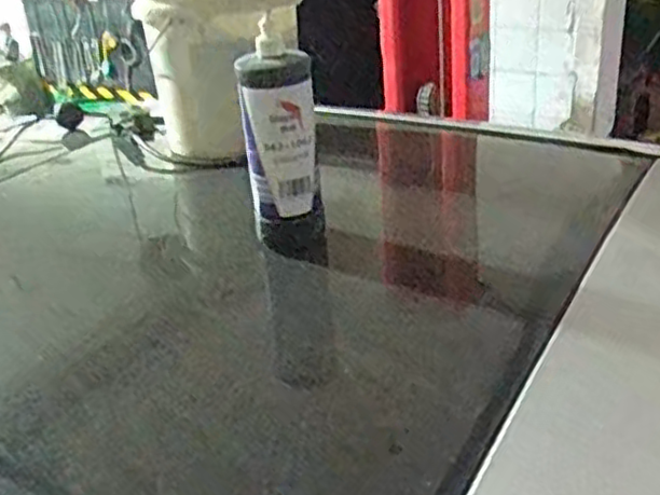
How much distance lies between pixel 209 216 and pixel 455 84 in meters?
1.31

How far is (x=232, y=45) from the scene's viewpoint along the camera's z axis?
1223 millimetres

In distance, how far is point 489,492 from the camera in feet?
1.85

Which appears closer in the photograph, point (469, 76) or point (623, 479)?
point (623, 479)

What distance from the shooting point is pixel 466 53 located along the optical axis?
2386 mm

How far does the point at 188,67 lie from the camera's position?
1207 millimetres

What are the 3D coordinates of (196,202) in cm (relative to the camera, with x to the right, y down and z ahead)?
(-24.1, -8.2, 136.3)

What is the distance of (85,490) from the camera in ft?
1.99

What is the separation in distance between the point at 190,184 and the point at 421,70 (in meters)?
1.34

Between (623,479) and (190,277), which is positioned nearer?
(623,479)

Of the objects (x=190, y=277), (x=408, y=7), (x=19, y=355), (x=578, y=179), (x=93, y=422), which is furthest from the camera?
(x=408, y=7)

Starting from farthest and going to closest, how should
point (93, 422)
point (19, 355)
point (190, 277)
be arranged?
point (19, 355)
point (190, 277)
point (93, 422)

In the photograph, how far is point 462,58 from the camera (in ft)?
7.86

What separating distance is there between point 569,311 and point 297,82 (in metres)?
0.38

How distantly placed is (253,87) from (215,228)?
574 millimetres

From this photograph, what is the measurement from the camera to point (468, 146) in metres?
2.33

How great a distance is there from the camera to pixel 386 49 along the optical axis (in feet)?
8.10

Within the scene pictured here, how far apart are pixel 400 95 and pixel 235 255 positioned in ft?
4.34

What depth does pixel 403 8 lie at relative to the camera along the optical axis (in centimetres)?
239.7

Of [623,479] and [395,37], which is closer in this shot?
[623,479]

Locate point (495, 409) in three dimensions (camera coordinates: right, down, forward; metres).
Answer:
(0.140, 0.136, 0.639)

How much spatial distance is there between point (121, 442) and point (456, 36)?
2.00m

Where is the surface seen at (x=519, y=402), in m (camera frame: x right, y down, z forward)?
(0.161, 0.132, 0.645)
